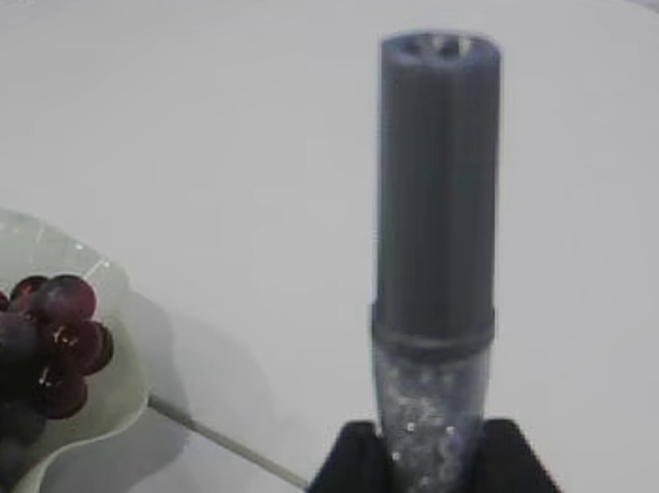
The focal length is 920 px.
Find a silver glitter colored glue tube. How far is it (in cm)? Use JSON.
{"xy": [439, 142], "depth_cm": 9.1}
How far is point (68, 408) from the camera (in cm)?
31.9
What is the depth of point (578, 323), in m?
0.448
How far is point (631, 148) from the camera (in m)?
0.602
